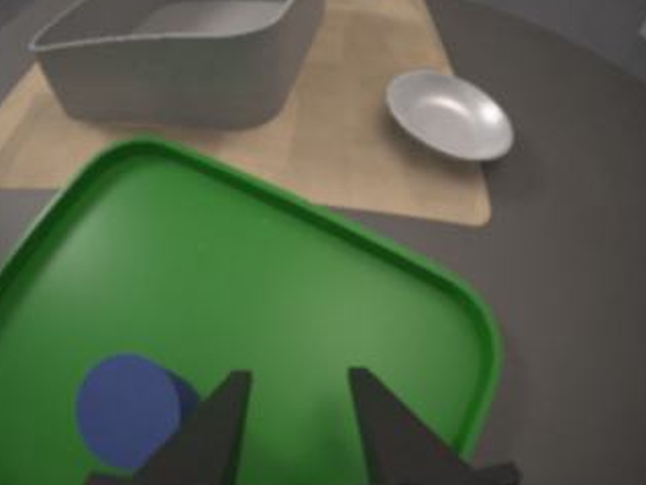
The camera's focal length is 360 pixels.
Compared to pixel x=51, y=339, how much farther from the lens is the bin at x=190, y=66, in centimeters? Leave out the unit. 3.6
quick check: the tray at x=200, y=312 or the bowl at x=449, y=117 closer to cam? tray
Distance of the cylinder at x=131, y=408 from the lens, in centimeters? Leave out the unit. 9.8
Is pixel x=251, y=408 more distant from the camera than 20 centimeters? No.
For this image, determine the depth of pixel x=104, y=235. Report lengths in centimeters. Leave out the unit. 17.0
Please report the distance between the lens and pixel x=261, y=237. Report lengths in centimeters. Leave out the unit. 17.6
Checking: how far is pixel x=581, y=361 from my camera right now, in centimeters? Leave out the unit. 15.9
